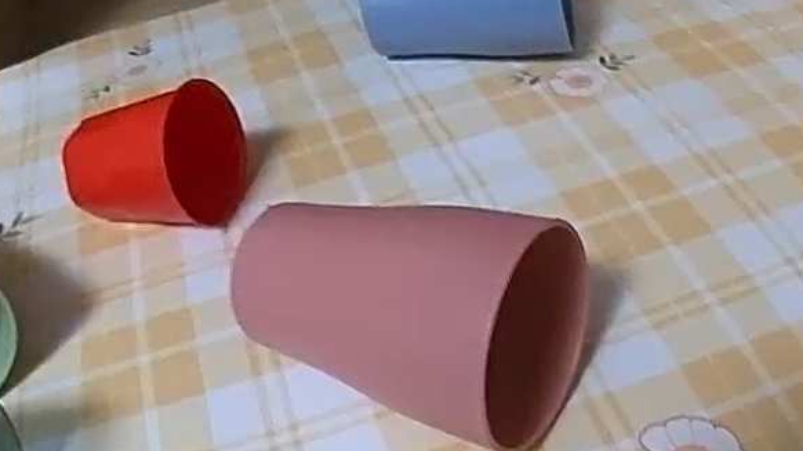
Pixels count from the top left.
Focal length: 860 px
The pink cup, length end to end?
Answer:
About 11.9 cm.
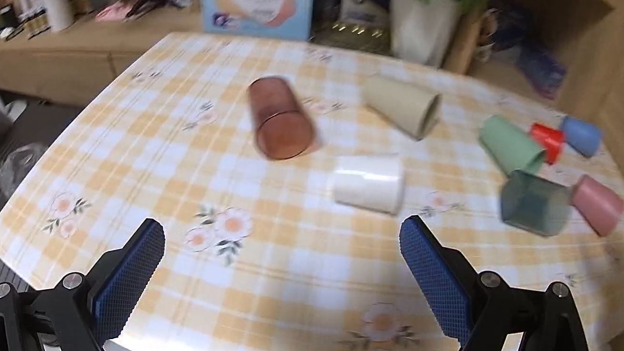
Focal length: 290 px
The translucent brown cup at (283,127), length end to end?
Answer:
About 10.6 cm.
